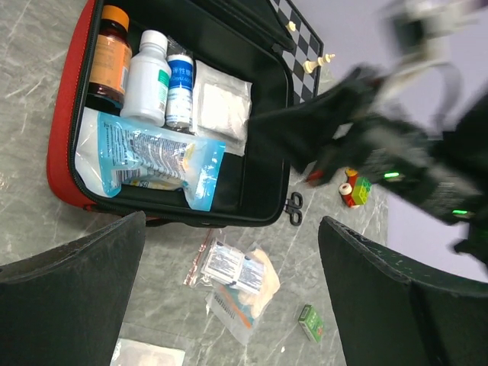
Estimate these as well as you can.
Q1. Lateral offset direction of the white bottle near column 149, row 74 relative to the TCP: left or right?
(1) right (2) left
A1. 2

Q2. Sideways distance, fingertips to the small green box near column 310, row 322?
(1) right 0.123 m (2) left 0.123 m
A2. 1

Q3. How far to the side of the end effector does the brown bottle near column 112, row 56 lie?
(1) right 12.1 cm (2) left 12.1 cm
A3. 2

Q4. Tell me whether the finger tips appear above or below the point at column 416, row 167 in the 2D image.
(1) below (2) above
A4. 1

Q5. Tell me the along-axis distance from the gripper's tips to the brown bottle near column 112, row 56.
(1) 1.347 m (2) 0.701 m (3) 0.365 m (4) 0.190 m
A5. 4

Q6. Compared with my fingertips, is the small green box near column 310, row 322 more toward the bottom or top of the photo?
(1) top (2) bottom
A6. 2

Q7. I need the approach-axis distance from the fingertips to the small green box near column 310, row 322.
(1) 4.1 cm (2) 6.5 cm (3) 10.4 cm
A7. 2

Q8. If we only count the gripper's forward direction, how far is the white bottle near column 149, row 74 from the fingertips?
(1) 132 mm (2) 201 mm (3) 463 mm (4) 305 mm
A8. 2

